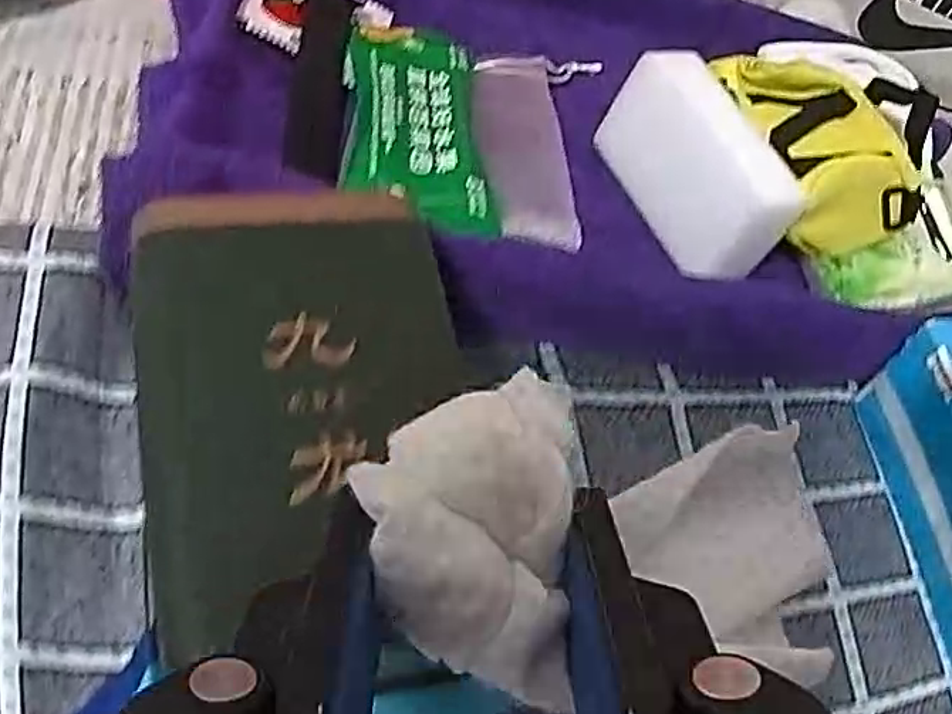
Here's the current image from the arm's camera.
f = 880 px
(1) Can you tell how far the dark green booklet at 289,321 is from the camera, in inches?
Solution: about 7.9in
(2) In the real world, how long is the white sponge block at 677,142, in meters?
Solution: about 0.085m
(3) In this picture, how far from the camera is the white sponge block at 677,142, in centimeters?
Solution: about 31.3cm
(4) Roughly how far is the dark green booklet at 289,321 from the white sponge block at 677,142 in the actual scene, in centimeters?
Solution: about 17.5cm
